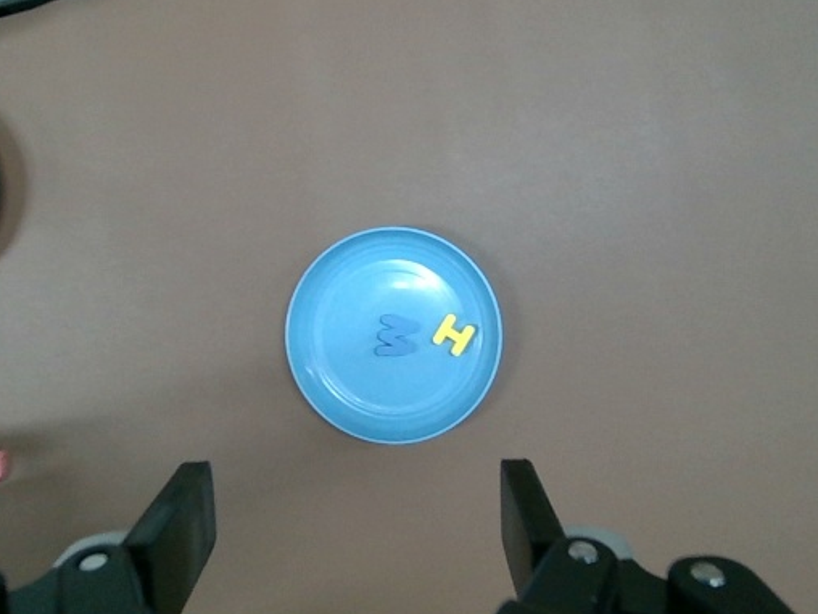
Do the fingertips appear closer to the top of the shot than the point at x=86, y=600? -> Yes
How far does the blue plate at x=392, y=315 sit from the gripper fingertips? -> Around 421 millimetres
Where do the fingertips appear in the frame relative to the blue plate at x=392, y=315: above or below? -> Below
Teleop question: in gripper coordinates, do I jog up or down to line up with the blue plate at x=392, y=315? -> Down
